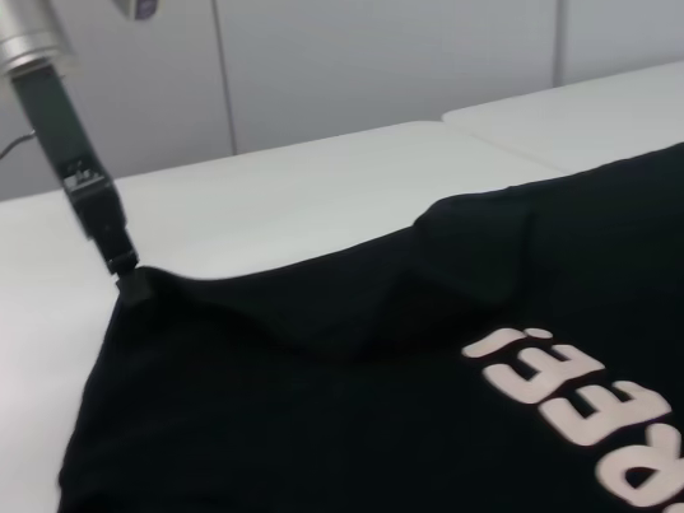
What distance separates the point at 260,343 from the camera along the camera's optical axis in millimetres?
445

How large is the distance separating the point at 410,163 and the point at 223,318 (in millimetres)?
300

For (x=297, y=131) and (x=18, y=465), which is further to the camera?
(x=297, y=131)

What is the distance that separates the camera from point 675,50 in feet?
3.13

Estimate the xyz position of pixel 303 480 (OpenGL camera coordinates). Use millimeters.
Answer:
(-16, -97, -339)

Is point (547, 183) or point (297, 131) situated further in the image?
point (297, 131)

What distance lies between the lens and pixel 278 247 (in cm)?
56.6

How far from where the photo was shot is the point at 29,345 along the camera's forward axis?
1.560ft

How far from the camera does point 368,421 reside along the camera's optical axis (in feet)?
1.22

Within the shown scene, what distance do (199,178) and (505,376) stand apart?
1.372 feet

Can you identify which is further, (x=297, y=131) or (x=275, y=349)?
(x=297, y=131)

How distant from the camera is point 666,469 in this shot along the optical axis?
324mm

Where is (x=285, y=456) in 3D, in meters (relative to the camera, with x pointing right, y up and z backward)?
(-0.025, -0.091, -0.354)

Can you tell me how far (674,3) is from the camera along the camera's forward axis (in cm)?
92.5

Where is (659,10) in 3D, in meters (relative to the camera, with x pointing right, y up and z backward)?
(0.381, 0.296, -0.924)

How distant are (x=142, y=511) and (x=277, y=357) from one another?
120mm

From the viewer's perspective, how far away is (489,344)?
42.3 cm

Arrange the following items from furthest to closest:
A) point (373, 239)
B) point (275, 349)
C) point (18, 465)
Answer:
point (373, 239) → point (275, 349) → point (18, 465)

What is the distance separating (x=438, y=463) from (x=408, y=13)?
0.63 meters

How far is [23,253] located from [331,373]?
0.32 m

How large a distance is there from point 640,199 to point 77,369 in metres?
0.41

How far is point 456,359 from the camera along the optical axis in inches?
16.25

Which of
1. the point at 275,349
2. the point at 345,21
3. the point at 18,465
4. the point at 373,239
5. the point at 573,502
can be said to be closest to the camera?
the point at 573,502
